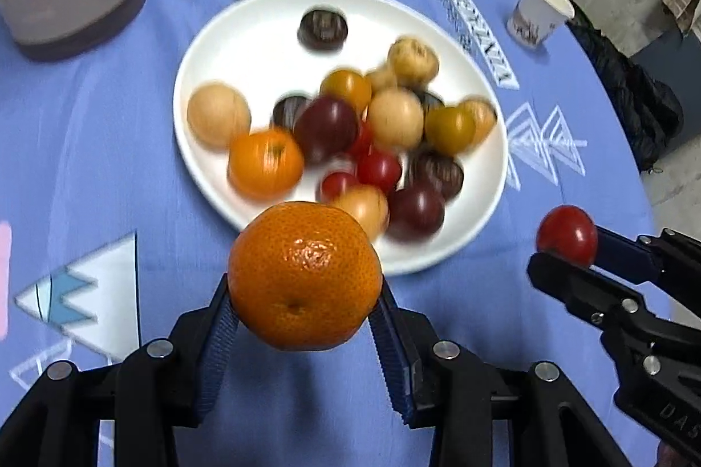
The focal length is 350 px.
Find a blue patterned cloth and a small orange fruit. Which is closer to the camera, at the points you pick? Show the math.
Blue patterned cloth: at (51, 195), depth ≈ 21.6 cm
Small orange fruit: at (304, 269), depth ≈ 9.0 cm
Depths: 9.0 < 21.6
Closer to the camera: small orange fruit
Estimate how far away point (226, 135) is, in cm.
21.7
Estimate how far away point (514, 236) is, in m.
0.261
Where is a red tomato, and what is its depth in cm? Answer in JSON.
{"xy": [567, 231], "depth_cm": 11.4}
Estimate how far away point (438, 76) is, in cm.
29.7
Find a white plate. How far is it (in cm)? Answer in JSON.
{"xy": [250, 48], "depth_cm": 27.5}
